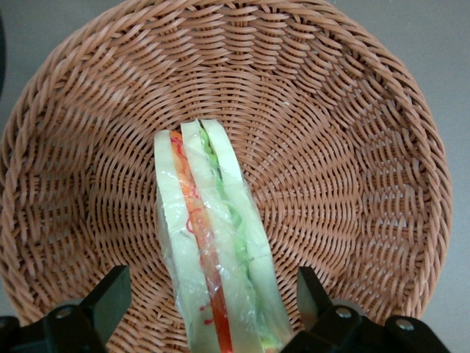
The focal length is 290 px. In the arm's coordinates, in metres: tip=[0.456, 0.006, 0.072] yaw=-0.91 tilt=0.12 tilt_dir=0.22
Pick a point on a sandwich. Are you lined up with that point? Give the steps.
Sandwich: pixel (212, 250)
Where the gripper would land: (215, 271)
Offset right in the image ≈ -0.001 m
Offset up in the image ≈ 0.020 m
Image right, in the arm's axes = (cos(yaw), sin(yaw)) = (cos(-0.91), sin(-0.91)) = (0.614, -0.790)
Image up, in the arm's axes = (-sin(yaw), cos(yaw)) = (0.790, 0.614)
Move = offset right × image right + offset up × image up = -0.001 × (0.614, -0.790) + 0.020 × (0.790, 0.614) = (0.015, 0.013) m
Goal = tip + move = (0.456, 0.006) + (0.015, 0.013) = (0.471, 0.019) m
Length of the move = √(0.015² + 0.013²) = 0.01985 m
Lined up (within 0.02 m)? 0.01985 < 0.02, so yes
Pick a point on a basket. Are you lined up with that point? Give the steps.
Basket: pixel (352, 133)
Where the gripper would land: (215, 271)
Offset right in the image ≈ 0.105 m
Offset up in the image ≈ 0.084 m
Image right, in the arm's axes = (cos(yaw), sin(yaw)) = (cos(-0.91), sin(-0.91)) = (0.614, -0.790)
Image up, in the arm's axes = (-sin(yaw), cos(yaw)) = (0.790, 0.614)
Move = offset right × image right + offset up × image up = 0.105 × (0.614, -0.790) + 0.084 × (0.790, 0.614) = (0.131, -0.031) m
Goal = tip + move = (0.456, 0.006) + (0.131, -0.031) = (0.587, -0.025) m
Length of the move = √(0.131² + (-0.031)²) = 0.135 m
Lined up (within 0.02 m)? 0.135 ≥ 0.02, so no
